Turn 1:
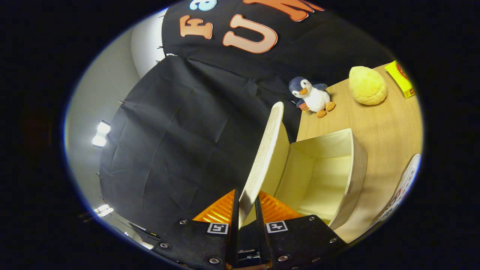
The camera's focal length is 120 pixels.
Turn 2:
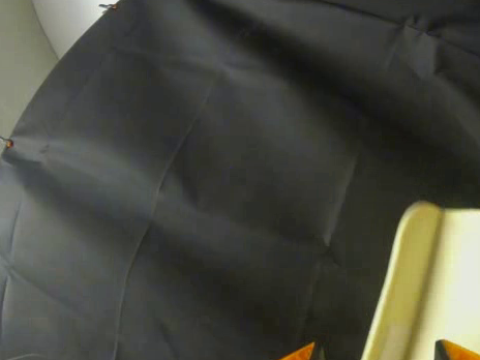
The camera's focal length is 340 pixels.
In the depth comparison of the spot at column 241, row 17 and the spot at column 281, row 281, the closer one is the spot at column 281, row 281.
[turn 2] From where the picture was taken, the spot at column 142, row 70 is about 0.877 meters away.
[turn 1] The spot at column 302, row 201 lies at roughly 0.362 meters from the camera.
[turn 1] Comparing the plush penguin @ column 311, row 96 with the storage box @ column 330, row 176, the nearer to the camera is the storage box.
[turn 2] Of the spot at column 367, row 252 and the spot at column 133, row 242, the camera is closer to the spot at column 367, row 252.
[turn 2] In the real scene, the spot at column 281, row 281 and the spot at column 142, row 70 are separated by 0.713 meters, point to point.
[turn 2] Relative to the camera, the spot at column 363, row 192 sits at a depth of 0.669 meters.
